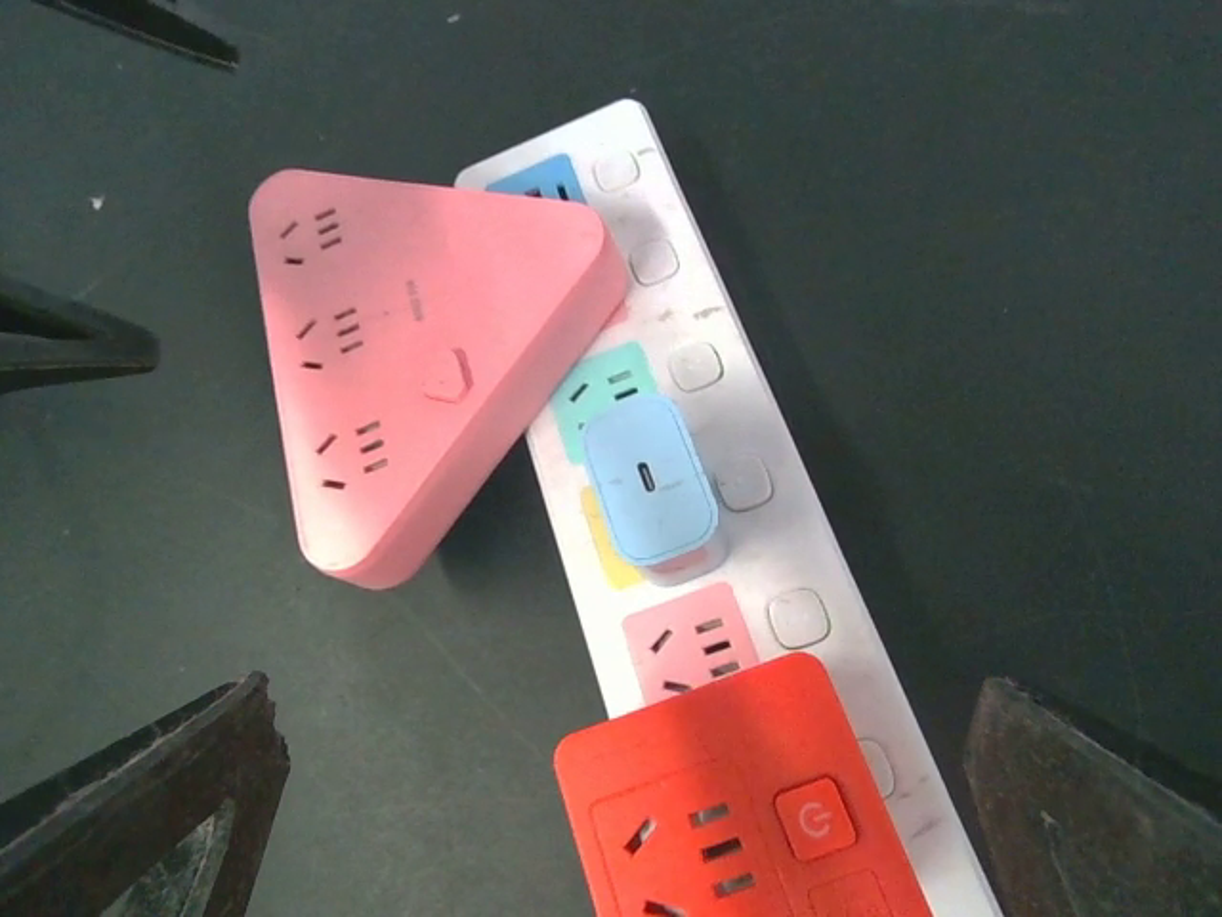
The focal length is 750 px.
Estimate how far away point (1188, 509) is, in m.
0.218
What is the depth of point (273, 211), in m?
0.258
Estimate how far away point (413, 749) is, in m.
0.250
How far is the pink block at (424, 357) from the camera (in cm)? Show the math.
True span ≈ 12.7 cm
Endpoints: (398, 583), (444, 188)
Span in pixels = sqrt((444 - 398)^2 + (583 - 188)^2) = 398 px
Depth = focal length * true span / span in pixels = 750 * 12.7 / 398 = 23.9 cm
